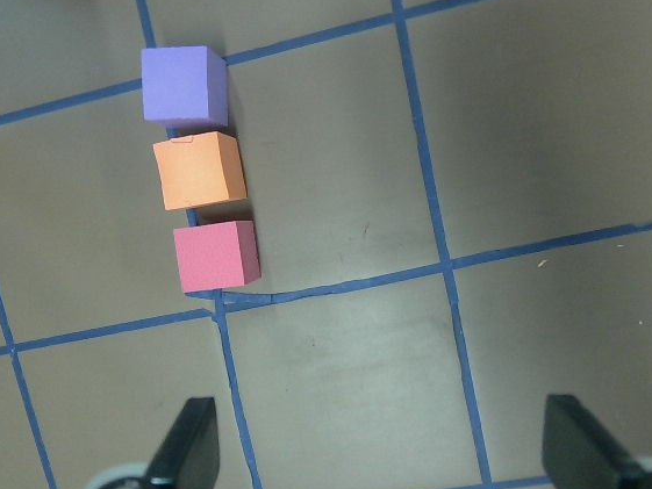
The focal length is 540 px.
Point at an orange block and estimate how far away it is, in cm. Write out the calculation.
Location: (199, 166)
Opposite edges: (161, 177), (240, 162)
Apparent size = sqrt((240 - 161)^2 + (177 - 162)^2) = 80 px
Actual size ≈ 7.3 cm
Depth = focal length * actual size / apparent size = 540 * 7.3 / 80 = 49.3 cm
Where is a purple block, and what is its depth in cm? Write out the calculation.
Location: (184, 79)
Opposite edges: (142, 87), (226, 87)
Apparent size = 226 - 142 = 84 px
Actual size ≈ 7.5 cm
Depth = focal length * actual size / apparent size = 540 * 7.5 / 84 = 48.2 cm
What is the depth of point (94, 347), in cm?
58.1
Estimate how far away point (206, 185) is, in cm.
48.2
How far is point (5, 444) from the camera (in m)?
0.610
